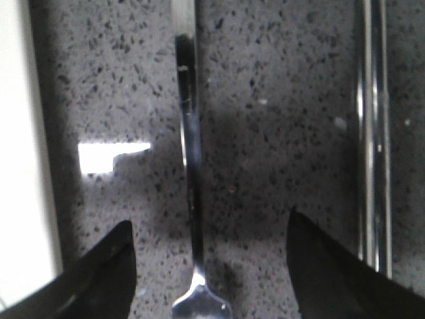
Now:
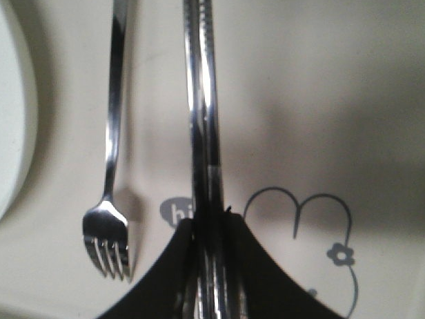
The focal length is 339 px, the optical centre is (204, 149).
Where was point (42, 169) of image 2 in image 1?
out of view
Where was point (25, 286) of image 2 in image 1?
out of view
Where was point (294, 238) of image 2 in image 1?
out of view
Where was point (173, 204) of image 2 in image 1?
out of view
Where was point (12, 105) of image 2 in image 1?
out of view
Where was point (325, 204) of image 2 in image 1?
out of view
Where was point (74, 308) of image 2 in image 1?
out of view
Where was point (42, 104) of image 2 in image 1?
out of view
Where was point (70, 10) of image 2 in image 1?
out of view
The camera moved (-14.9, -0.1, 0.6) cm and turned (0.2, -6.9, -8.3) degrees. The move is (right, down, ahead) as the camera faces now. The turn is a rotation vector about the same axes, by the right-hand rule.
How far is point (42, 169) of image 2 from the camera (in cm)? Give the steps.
Same point in image 1: out of view, so can't triangulate
Depth by eye ≈ 18.2 cm
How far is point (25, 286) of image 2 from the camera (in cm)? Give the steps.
Same point in image 1: out of view, so can't triangulate
Depth by eye ≈ 20.2 cm
